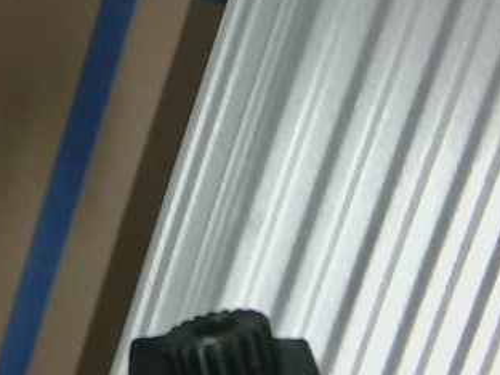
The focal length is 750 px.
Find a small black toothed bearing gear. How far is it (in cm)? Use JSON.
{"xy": [223, 359], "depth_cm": 14.0}
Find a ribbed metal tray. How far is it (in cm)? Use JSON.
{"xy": [423, 173], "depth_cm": 22.6}
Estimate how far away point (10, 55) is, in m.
0.217
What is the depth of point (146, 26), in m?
0.217
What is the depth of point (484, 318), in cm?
23.2
